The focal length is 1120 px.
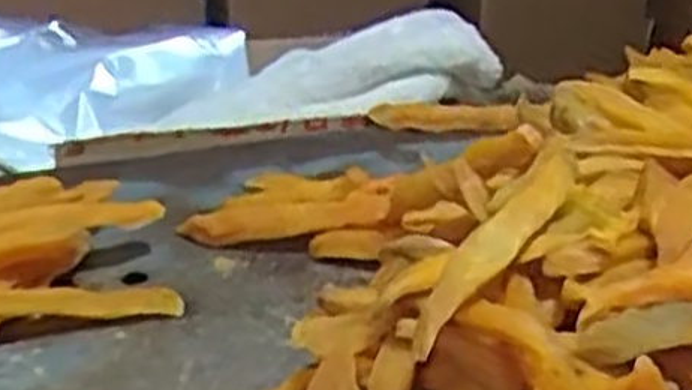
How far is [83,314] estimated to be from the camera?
0.58 meters

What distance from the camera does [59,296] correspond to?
574 millimetres

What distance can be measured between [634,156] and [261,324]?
0.21 meters

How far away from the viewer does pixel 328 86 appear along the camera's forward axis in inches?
35.17

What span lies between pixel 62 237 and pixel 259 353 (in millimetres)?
129

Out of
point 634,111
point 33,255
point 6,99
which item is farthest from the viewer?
point 6,99

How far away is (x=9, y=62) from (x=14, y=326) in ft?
1.80

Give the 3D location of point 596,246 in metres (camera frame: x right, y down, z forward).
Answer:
(0.099, 0.020, 0.441)

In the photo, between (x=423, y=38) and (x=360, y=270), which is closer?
(x=360, y=270)

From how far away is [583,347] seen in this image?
391mm

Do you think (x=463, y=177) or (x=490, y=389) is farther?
(x=463, y=177)

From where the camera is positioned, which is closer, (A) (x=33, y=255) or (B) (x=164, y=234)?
(A) (x=33, y=255)

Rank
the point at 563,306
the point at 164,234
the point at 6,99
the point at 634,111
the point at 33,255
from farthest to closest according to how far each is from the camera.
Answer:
the point at 6,99
the point at 164,234
the point at 33,255
the point at 634,111
the point at 563,306

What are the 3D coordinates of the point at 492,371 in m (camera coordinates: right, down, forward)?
(0.054, 0.064, 0.409)

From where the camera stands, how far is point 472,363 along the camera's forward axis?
1.362 ft

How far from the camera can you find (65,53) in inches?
41.79

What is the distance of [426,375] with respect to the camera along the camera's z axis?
42.5cm

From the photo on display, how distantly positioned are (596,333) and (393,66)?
506 millimetres

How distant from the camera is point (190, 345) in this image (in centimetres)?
57.2

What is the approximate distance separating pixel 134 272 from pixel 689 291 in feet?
1.17

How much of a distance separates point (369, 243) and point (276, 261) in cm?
5.5

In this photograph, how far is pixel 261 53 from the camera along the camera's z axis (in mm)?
1069

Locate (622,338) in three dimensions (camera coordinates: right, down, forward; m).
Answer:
(0.095, 0.049, 0.382)
